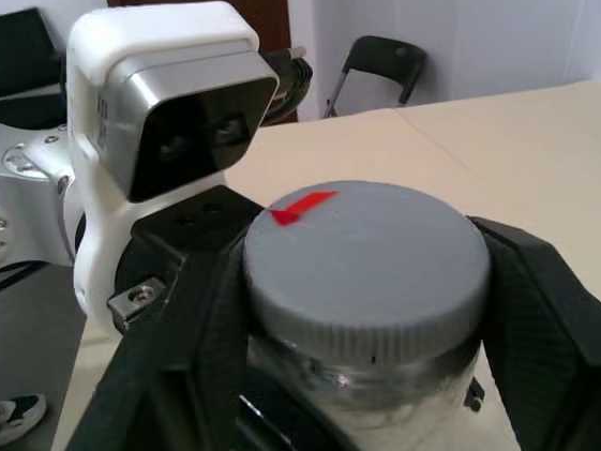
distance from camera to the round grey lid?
78 millimeters

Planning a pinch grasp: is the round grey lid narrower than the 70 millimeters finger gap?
yes

